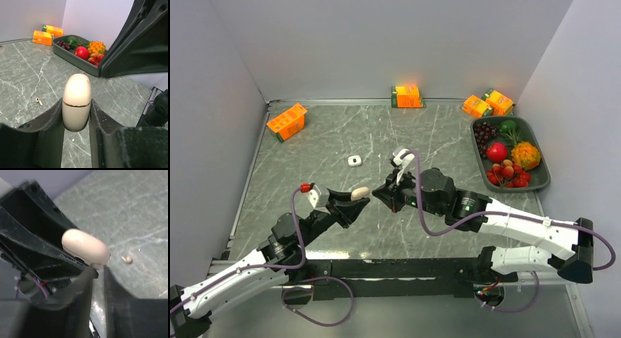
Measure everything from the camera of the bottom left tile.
How far are the tips of the gripper jaws from the case near 85,246 (centimetres)? -> My estimate: 3.1cm.
